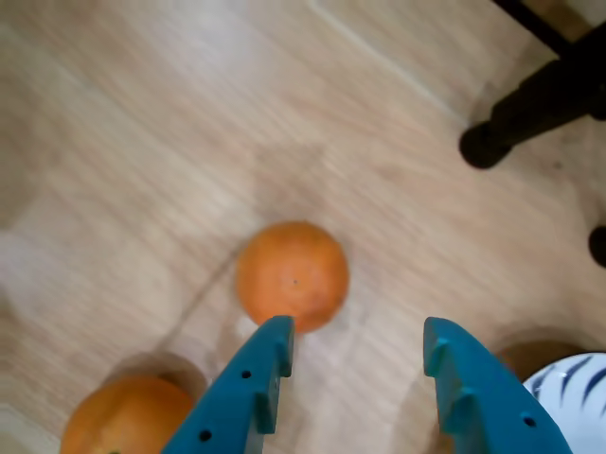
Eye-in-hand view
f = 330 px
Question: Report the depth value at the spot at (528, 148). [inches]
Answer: 8.6 inches

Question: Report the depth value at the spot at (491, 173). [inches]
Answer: 8.7 inches

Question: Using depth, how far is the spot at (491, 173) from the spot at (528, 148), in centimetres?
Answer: 2.8 centimetres

